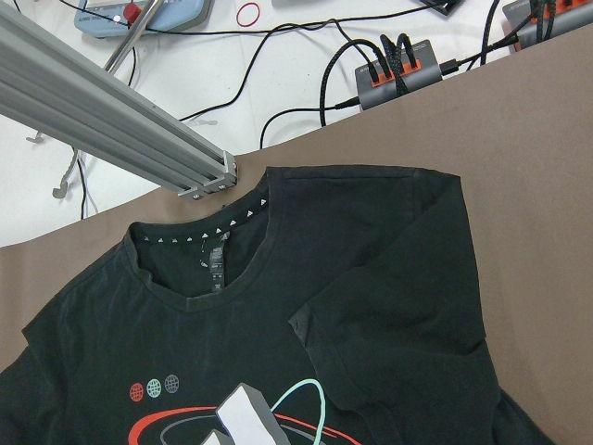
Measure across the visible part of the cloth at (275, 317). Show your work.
True size ~ 21.7 cm
Edge pixels: (275, 168), (275, 400)
Apparent size = 400 - 168 = 232 px
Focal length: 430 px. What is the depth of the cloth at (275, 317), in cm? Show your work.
Distance = focal length * true size / apparent size = 430 * 21.7 / 232 = 40.2 cm
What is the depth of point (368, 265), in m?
0.374
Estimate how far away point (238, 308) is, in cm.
41.8
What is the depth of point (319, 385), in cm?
37.0
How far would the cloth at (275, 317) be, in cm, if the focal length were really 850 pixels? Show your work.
Distance = focal length * true size / apparent size = 850 * 21.7 / 232 = 79.5 cm
